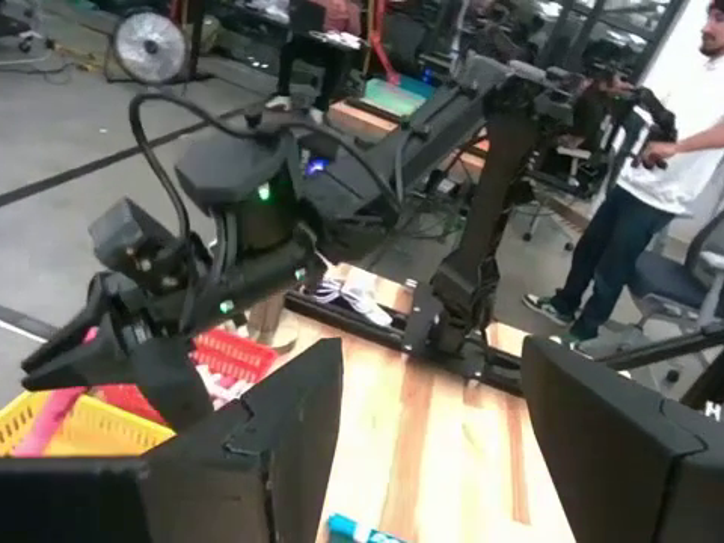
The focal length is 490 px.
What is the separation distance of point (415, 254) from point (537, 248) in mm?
1204

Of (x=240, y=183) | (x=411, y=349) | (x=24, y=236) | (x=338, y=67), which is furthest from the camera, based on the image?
(x=338, y=67)

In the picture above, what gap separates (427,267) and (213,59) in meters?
3.396

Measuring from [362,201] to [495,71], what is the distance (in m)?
0.185

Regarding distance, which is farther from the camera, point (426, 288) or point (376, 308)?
point (426, 288)

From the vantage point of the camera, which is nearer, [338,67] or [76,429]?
[76,429]

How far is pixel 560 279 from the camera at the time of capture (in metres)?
3.062

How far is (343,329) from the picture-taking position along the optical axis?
718mm

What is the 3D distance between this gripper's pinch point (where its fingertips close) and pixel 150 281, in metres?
0.262

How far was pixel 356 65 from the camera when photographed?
12.673ft

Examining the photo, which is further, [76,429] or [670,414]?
[76,429]

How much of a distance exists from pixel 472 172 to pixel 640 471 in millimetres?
1802

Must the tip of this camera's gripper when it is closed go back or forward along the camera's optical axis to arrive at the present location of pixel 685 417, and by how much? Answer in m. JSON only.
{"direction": "back", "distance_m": 0.043}

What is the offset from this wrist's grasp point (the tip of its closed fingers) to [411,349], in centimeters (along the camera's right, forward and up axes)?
(5.4, 58.6, -9.1)

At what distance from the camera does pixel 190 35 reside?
3959mm

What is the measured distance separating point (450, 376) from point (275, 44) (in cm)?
439.2

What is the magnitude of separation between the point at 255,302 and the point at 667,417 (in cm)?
31.6

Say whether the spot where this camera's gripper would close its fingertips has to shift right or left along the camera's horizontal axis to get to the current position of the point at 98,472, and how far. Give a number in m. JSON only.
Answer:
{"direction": "left", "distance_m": 0.036}

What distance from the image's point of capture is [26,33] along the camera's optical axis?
11.739 ft

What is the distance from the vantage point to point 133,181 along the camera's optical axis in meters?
2.655

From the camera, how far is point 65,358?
339 mm

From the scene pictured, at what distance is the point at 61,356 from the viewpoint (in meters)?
0.344

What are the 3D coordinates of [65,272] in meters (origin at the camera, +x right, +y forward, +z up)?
(-1.126, 1.924, -0.003)

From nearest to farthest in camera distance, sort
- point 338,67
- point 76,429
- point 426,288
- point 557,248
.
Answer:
point 76,429 → point 426,288 → point 557,248 → point 338,67

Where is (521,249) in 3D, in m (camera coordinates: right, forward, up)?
(1.108, 3.332, 0.152)

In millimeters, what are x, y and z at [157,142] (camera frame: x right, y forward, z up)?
(-1270, 3130, 806)

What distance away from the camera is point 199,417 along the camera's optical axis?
327mm
